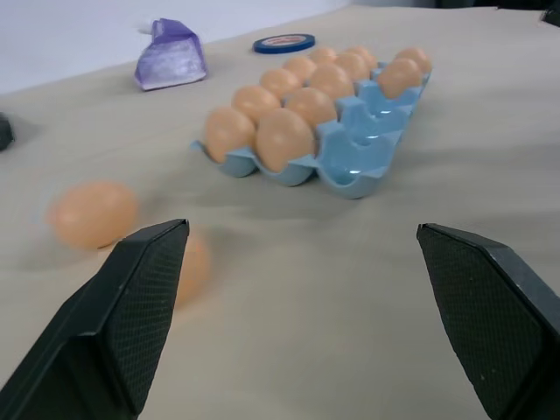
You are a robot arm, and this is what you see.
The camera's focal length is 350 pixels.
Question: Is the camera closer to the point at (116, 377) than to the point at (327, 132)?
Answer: Yep.

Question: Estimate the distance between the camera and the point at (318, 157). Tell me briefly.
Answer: Roughly 23.6 centimetres.

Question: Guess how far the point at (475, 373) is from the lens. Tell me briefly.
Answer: About 7.4 centimetres.

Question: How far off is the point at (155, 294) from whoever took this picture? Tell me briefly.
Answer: 7.6 centimetres, roughly.

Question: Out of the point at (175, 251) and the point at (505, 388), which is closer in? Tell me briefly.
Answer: The point at (505, 388) is closest.

